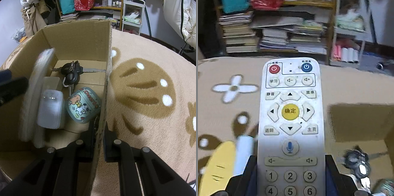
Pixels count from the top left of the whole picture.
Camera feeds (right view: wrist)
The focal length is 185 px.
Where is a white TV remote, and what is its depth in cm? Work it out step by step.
Position in the image: (290, 127)
Edges: (257, 162), (324, 162)
Size in the image = 324 − 257 = 67 px
Physical size ≈ 4.0 cm
Depth = focal length × physical size ÷ size in the image = 185 × 4.0 ÷ 67 = 11.0 cm
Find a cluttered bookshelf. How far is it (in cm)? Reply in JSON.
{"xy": [276, 8], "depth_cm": 85.1}
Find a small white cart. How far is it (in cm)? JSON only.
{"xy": [353, 17], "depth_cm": 92.6}
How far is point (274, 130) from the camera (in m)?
0.11
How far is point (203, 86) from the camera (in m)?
0.44
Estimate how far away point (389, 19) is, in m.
1.10
